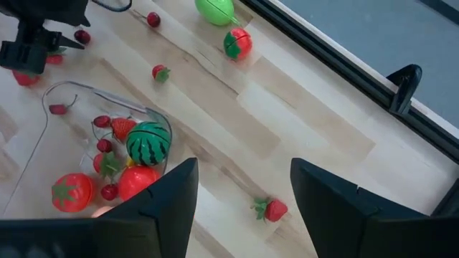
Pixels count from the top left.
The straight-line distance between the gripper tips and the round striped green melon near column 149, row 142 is 0.227 m.
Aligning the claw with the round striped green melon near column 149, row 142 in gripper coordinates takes 0.114 m left and 0.070 m down.
